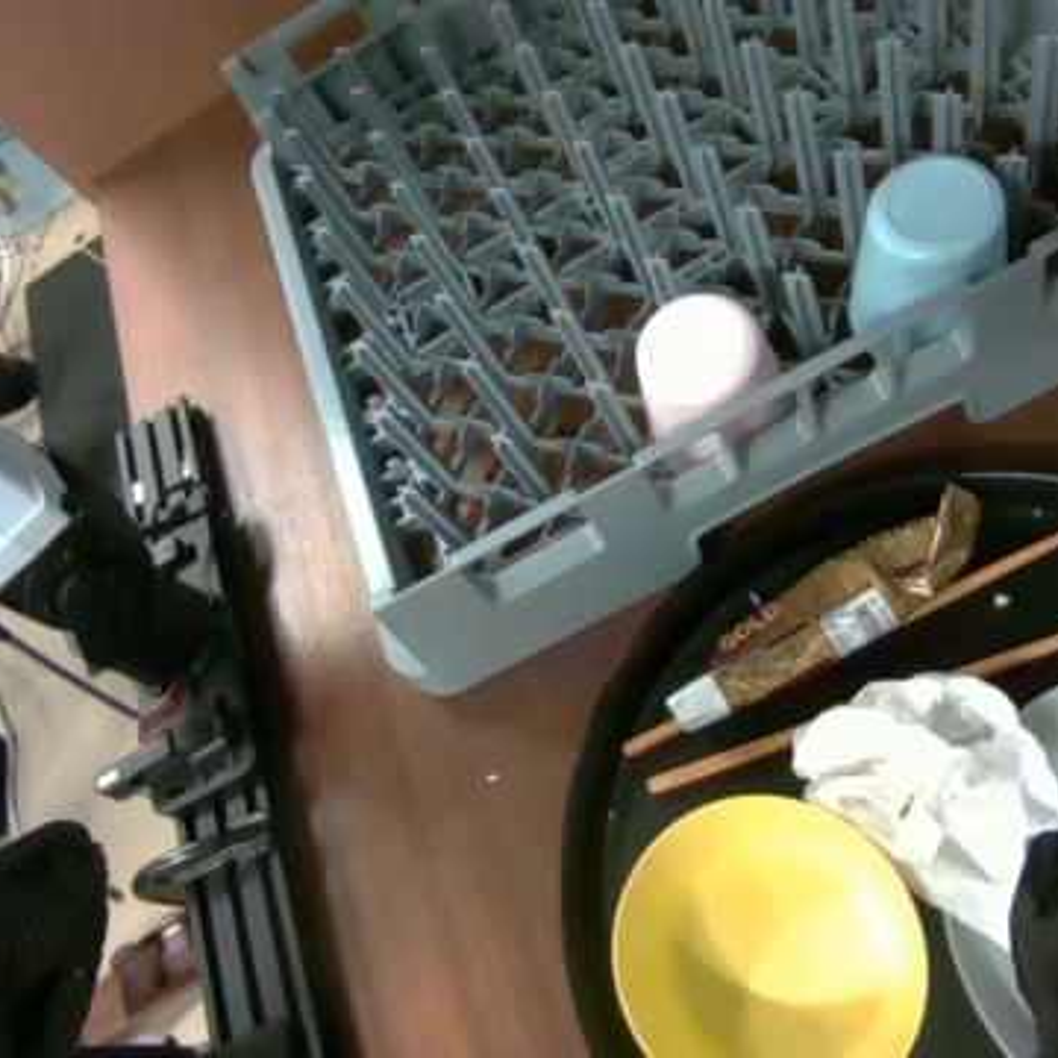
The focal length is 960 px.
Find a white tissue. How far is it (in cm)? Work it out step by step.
Pixel: (924, 765)
Edges: (891, 855), (1016, 711)
Span in the image = √((1016 - 891)² + (855 - 711)²) = 191 px
Actual span ≈ 7.7 cm
Depth = focal length · actual span / span in the image = 960 · 7.7 / 191 = 38.7 cm
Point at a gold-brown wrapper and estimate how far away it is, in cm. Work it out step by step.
Pixel: (903, 562)
Edges: (717, 679), (976, 522)
Span in the image = √((976 - 717)² + (679 - 522)²) = 303 px
Actual span ≈ 14.0 cm
Depth = focal length · actual span / span in the image = 960 · 14.0 / 303 = 44.4 cm
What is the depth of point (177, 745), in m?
0.532
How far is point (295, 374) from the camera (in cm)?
67.2
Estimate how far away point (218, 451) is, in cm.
66.7
